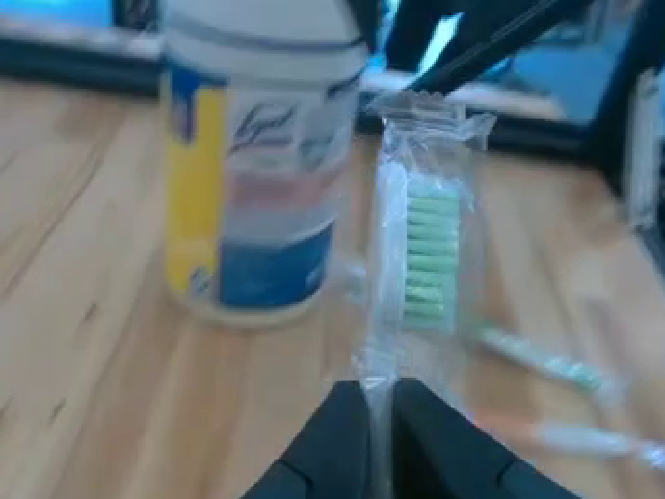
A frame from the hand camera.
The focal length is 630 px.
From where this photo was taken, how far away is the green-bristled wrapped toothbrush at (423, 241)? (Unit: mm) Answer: 122mm from the camera.
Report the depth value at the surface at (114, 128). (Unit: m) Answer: It's about 0.59m away.
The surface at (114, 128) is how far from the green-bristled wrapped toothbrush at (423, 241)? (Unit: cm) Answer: Around 53cm.
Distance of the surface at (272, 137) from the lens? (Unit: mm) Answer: That's 316mm.
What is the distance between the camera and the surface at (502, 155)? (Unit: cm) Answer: Its depth is about 66cm.
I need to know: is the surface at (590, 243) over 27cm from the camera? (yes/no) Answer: Yes.
